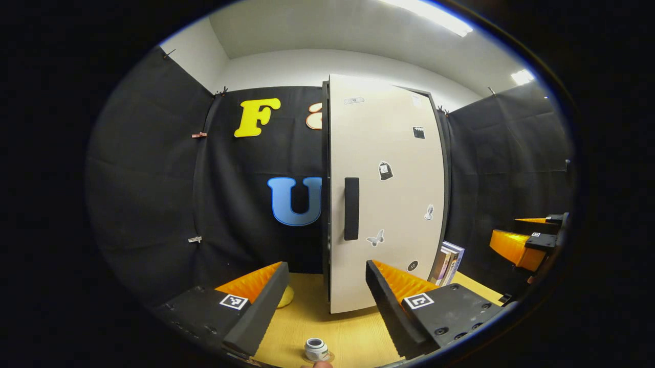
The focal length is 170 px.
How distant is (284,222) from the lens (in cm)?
88.4

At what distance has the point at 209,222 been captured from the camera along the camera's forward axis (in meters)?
0.805

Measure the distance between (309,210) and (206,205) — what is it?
0.656m

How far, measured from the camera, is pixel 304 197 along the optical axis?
901 millimetres

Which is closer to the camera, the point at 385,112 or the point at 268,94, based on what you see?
the point at 385,112

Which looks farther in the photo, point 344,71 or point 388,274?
point 344,71

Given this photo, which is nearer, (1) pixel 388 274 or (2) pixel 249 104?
(1) pixel 388 274

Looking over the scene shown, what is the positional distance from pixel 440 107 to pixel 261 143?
1559 millimetres

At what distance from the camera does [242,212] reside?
2.841 ft

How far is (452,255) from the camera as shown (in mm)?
427

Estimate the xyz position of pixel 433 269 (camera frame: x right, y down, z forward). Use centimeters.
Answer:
(35.7, 31.2, 38.8)

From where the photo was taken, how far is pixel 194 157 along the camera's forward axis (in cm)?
79.1

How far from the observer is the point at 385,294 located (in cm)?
9.0

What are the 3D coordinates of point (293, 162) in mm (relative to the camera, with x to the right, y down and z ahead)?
(-187, -154, 922)

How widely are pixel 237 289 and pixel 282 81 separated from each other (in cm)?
136.2

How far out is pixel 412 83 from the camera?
1.041 meters

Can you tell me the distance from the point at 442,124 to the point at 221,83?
1995 mm
